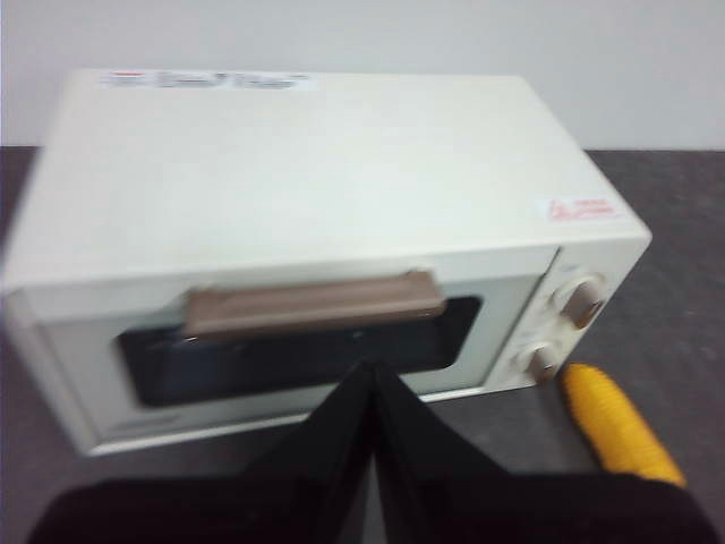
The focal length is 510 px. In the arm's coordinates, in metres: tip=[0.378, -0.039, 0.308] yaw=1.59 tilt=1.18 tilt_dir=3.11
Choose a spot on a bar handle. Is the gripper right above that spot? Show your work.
Bar handle: pixel (312, 304)
Going straight down, the gripper lands at: (343, 531)
Gap right in the image ~ -0.020 m
Gap up in the image ~ 0.112 m
Image right, in the arm's axes = (cos(yaw), sin(yaw)) = (cos(1.59), sin(1.59)) = (-0.019, 1.000)
Image up, in the arm's axes = (-sin(yaw), cos(yaw)) = (-1.000, -0.019)
Move = gap right * image right + gap up * image up = -0.020 * (-0.019, 1.000) + 0.112 * (-1.000, -0.019) = (-0.112, -0.022) m
New position = tip + move = (0.378, -0.039) + (-0.112, -0.022) = (0.266, -0.061) m
Distance to move = sqrt((-0.112)**2 + (-0.022)**2) = 0.114 m
Lined up (within 0.02 m)? 0.114 >= 0.02, so no
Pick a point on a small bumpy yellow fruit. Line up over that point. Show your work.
Small bumpy yellow fruit: pixel (617, 422)
Going straight down, the gripper lands at: (343, 531)
Gap right in the image ~ 0.237 m
Gap up in the image ~ 0.157 m
Image right, in the arm's axes = (cos(yaw), sin(yaw)) = (cos(1.59), sin(1.59)) = (-0.019, 1.000)
Image up, in the arm's axes = (-sin(yaw), cos(yaw)) = (-1.000, -0.019)
Move = gap right * image right + gap up * image up = 0.237 * (-0.019, 1.000) + 0.157 * (-1.000, -0.019) = (-0.162, 0.234) m
New position = tip + move = (0.378, -0.039) + (-0.162, 0.234) = (0.216, 0.195) m
Distance to move = sqrt((-0.162)**2 + 0.234**2) = 0.285 m
Lined up already (within 0.02 m)? 0.285 >= 0.02, so no
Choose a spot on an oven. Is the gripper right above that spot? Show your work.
Oven: pixel (316, 193)
Going straight down, the gripper lands at: (343, 531)
Gap right in the image ~ -0.024 m
Gap up in the image ~ 0.190 m
Image right, in the arm's axes = (cos(yaw), sin(yaw)) = (cos(1.59), sin(1.59)) = (-0.019, 1.000)
Image up, in the arm's axes = (-sin(yaw), cos(yaw)) = (-1.000, -0.019)
Move = gap right * image right + gap up * image up = -0.024 * (-0.019, 1.000) + 0.190 * (-1.000, -0.019) = (-0.190, -0.028) m
New position = tip + move = (0.378, -0.039) + (-0.190, -0.028) = (0.188, -0.067) m
Distance to move = sqrt((-0.190)**2 + (-0.028)**2) = 0.192 m
Lined up (within 0.02 m)? 0.192 >= 0.02, so no
